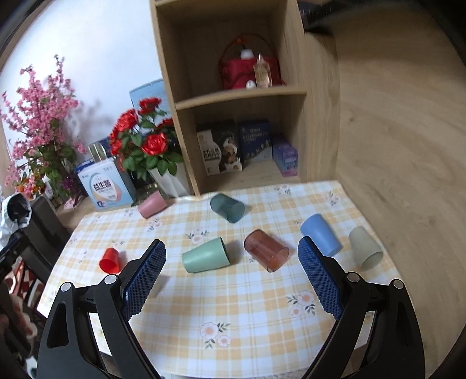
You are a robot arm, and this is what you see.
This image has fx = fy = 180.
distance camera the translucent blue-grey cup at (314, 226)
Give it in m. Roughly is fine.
Approximately 0.40 meters.

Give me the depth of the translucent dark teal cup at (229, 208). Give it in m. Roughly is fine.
Depth: 0.52 meters.

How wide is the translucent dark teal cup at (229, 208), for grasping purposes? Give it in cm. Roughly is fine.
The translucent dark teal cup at (229, 208): about 7 centimeters.

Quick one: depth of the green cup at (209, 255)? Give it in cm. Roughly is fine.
39 centimeters from the camera.

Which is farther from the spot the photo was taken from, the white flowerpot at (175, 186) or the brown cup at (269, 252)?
The white flowerpot is farther.

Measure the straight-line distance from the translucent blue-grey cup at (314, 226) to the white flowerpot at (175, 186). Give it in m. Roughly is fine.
approx 0.50 meters

